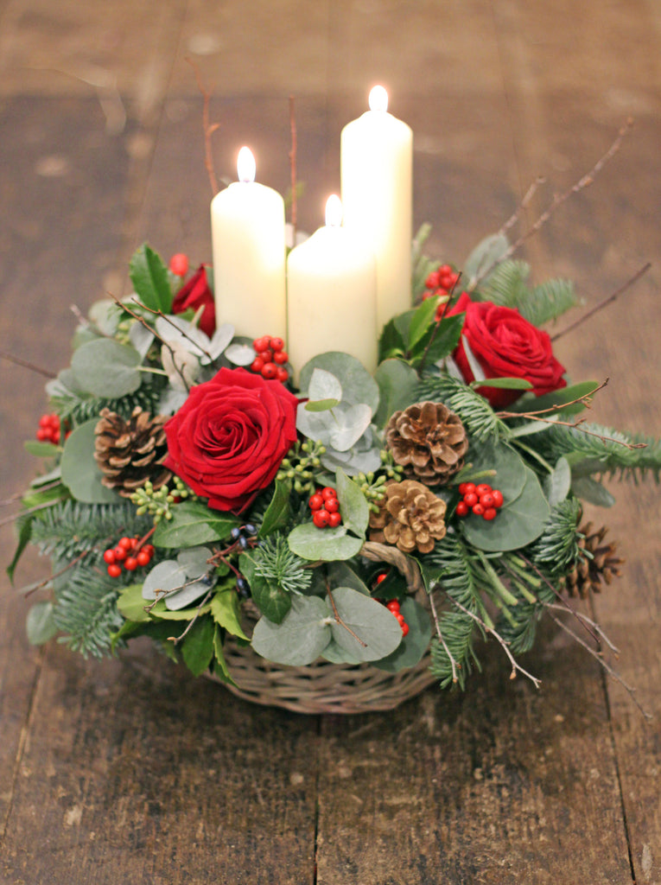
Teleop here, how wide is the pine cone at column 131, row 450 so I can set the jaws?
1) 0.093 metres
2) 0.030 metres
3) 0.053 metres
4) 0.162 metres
3) 0.053 metres
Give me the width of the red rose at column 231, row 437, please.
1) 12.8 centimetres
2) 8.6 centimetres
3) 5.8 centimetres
2) 8.6 centimetres
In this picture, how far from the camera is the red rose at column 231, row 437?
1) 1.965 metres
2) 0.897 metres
2) 0.897 metres
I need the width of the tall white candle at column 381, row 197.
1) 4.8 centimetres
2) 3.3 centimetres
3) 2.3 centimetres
1) 4.8 centimetres
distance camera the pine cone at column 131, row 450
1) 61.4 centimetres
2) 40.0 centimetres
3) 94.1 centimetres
3) 94.1 centimetres
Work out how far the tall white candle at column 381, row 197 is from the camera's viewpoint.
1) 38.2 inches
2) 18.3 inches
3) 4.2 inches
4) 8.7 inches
1) 38.2 inches
